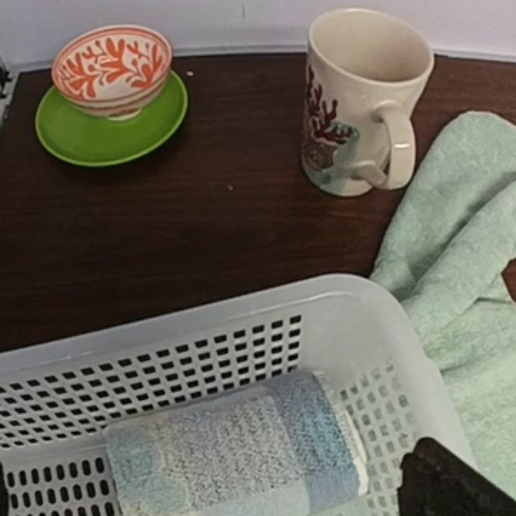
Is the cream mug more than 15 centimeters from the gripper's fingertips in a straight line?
Yes.

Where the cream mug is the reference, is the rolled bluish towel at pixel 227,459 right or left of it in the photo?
Left.

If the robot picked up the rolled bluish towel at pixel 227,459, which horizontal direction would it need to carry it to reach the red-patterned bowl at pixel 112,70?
Left.

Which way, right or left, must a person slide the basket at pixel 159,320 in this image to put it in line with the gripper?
Right.

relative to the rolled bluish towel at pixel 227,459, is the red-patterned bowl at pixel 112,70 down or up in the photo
Up.

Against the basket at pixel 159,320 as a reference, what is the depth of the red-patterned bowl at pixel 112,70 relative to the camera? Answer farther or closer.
Farther.

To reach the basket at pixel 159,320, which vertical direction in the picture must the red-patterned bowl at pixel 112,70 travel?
Down.

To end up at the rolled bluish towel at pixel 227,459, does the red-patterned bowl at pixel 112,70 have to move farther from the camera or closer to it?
Closer.

